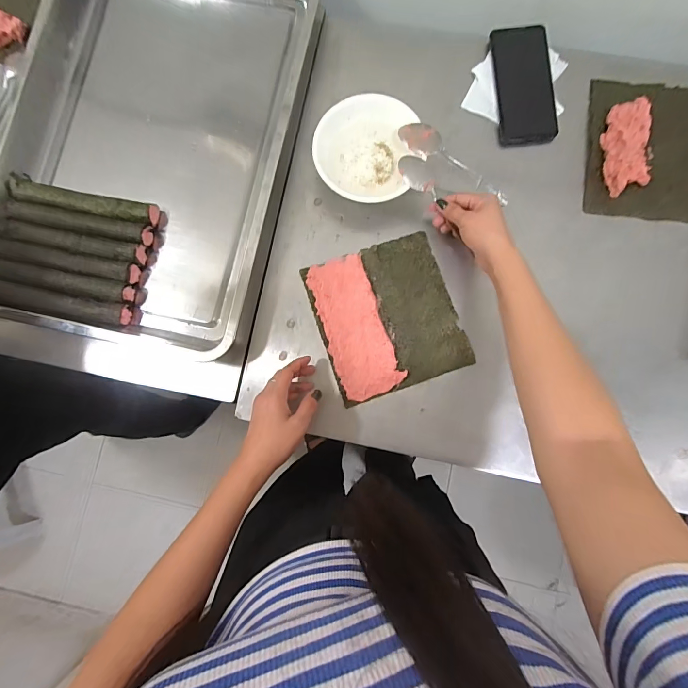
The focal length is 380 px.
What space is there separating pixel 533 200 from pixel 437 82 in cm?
22.2

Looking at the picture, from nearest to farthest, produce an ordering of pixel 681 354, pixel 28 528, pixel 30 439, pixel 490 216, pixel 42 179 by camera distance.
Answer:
pixel 490 216, pixel 681 354, pixel 42 179, pixel 30 439, pixel 28 528

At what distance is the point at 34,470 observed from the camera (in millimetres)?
1220

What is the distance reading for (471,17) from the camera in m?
0.541

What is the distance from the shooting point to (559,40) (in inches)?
21.09

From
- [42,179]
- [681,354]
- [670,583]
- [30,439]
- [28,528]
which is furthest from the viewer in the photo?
[28,528]

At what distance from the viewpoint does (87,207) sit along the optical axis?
0.513 m

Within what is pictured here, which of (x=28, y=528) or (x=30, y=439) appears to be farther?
(x=28, y=528)

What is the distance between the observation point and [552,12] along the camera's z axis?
52.5 centimetres

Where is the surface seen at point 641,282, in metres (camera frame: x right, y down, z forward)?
(0.395, -0.082, 0.499)

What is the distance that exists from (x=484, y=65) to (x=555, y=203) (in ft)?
0.732

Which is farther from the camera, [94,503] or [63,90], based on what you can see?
[94,503]

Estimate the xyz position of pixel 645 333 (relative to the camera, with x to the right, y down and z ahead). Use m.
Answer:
(0.393, -0.014, 0.489)

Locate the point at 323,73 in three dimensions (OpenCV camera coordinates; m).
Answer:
(-0.030, -0.400, 0.555)

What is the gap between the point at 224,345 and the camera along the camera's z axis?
46.7 centimetres

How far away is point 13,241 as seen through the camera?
50.2 cm

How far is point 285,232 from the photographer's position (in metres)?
0.527

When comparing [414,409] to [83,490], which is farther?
[83,490]

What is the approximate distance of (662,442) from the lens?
1.581ft

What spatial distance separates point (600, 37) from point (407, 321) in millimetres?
489

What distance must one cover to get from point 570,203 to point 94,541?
1.712 meters

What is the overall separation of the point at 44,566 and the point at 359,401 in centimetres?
148.6

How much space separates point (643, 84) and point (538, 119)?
0.515 feet
